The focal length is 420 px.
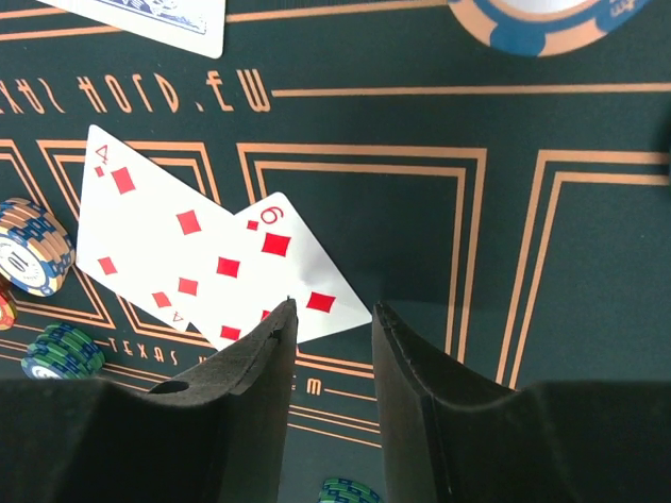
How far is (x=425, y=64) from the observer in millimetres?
107

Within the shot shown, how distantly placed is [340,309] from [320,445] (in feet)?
0.364

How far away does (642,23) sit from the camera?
0.293 ft

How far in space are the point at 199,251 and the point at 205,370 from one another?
3.77 inches

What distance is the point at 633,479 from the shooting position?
0.030 m

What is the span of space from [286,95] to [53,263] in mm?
138

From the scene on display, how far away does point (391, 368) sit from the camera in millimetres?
94

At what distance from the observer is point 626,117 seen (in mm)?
100

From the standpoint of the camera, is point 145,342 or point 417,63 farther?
point 145,342

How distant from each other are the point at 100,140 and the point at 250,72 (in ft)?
0.235

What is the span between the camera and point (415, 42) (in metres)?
0.105

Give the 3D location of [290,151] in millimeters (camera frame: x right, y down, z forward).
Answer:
(-14, -32, 133)

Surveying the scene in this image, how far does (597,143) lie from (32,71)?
0.597 ft

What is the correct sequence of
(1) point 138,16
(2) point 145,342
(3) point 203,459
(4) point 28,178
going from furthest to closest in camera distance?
(2) point 145,342 → (4) point 28,178 → (1) point 138,16 → (3) point 203,459

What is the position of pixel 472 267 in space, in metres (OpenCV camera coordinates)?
(0.045, 0.005, 0.137)

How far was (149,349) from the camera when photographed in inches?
9.11

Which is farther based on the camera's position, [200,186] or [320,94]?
[200,186]

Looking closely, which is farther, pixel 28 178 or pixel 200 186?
pixel 28 178

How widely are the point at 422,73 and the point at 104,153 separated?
12.1 centimetres

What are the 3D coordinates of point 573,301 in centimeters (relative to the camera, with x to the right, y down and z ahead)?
(7.7, 1.6, 13.3)

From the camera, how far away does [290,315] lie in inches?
5.16

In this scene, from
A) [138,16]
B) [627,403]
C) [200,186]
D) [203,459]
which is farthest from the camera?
[200,186]

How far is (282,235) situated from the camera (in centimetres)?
15.4
